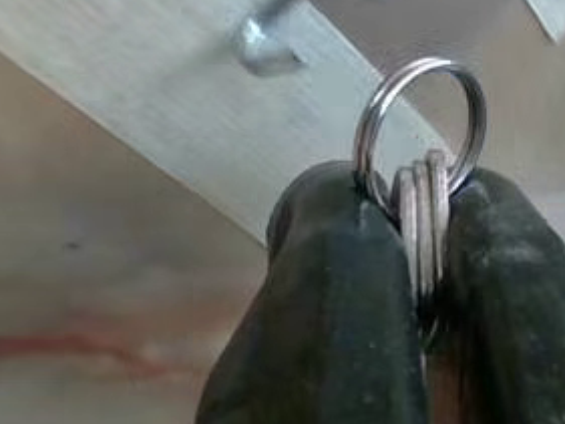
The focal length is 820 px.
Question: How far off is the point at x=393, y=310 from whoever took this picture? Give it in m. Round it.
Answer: Somewhere near 0.07 metres.

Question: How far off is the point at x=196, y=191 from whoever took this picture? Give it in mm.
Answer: It's roughly 130 millimetres from the lens.

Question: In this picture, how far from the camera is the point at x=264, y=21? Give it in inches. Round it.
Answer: Approximately 5 inches.

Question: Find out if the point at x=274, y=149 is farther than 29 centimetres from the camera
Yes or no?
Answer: No.

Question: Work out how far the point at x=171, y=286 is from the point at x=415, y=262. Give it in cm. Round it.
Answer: Around 6 centimetres, point to point.

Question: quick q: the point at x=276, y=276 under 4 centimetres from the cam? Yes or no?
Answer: No.

